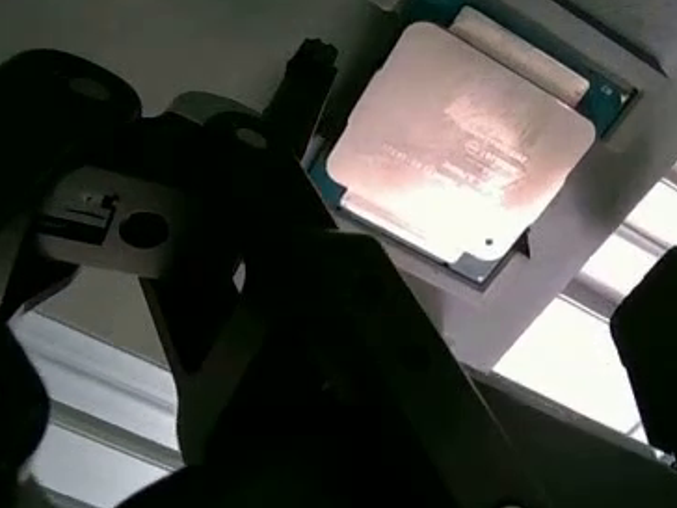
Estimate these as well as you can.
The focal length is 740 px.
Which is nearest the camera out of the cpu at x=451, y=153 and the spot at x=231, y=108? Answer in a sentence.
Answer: Looking at the cpu at x=451, y=153 and the spot at x=231, y=108, what sits nearer the lens is the spot at x=231, y=108.
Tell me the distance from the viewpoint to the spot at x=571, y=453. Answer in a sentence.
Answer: The spot at x=571, y=453 appears at a camera distance of 82 millimetres.
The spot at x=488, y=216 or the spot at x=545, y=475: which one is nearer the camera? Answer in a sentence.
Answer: The nearer to the camera, of the spot at x=488, y=216 and the spot at x=545, y=475, is the spot at x=545, y=475.
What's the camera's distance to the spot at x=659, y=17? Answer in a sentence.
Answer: The range from the camera to the spot at x=659, y=17 is 134 millimetres.
